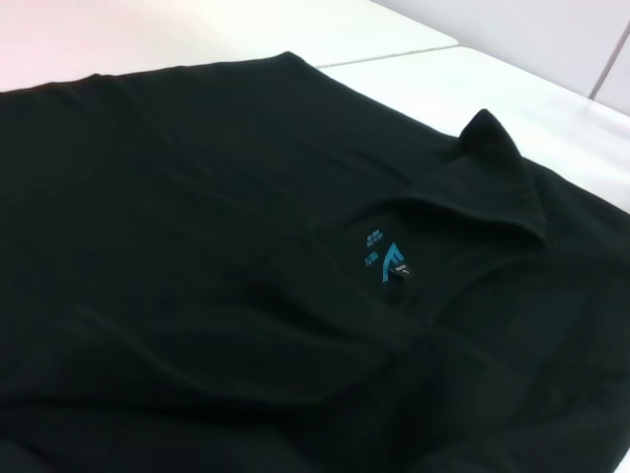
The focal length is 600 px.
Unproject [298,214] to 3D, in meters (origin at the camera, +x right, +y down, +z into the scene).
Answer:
(-0.006, -0.017, 0.378)

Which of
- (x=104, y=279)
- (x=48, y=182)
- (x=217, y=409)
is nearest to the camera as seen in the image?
(x=217, y=409)

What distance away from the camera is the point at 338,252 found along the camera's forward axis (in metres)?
0.35

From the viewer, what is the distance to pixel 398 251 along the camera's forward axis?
14.59 inches

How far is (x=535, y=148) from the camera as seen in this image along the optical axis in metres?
0.60

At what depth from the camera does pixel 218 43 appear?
616 mm

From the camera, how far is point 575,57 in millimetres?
838

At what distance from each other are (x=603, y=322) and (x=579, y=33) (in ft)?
1.98

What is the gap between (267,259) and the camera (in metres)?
0.33

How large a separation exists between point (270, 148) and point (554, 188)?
0.23 meters

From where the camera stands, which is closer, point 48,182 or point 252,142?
point 48,182

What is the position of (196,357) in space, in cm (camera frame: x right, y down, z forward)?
(-4.8, 5.0, 25.5)

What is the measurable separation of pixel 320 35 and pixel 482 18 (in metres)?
0.30

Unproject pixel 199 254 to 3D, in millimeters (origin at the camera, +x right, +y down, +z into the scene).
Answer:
(-58, 8, 317)

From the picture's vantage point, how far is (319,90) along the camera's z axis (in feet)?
1.89

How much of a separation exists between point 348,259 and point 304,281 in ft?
0.14

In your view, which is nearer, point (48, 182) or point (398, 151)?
point (48, 182)

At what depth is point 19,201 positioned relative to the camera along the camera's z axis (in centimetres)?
31.5

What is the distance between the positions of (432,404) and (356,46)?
57.3 centimetres

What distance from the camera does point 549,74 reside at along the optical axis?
863 mm

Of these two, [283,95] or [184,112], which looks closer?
[184,112]

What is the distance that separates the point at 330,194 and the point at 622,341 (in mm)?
198

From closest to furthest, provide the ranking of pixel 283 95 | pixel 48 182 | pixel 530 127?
pixel 48 182 < pixel 283 95 < pixel 530 127
